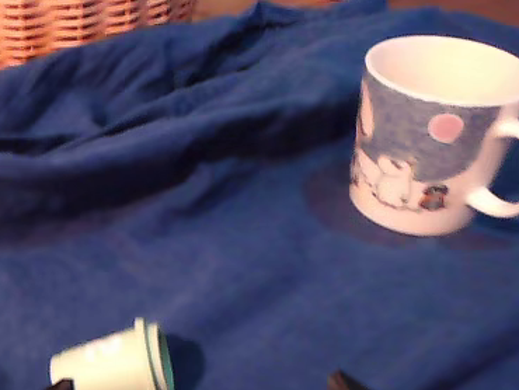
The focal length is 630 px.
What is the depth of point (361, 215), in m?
0.353
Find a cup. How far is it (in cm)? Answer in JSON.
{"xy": [436, 129], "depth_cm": 30.0}
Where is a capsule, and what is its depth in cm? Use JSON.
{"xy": [115, 368], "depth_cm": 23.5}
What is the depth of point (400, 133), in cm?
31.0
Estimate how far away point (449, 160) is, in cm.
30.9
